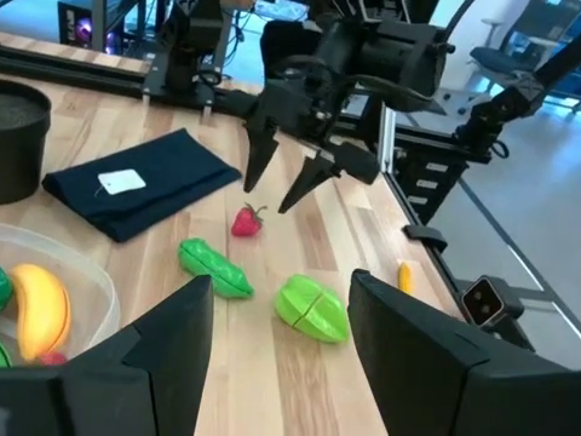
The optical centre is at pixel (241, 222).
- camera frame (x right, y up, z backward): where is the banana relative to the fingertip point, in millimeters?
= (-172, -32, -200)
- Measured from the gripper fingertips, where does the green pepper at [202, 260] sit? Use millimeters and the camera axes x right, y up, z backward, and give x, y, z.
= (-49, -20, -281)
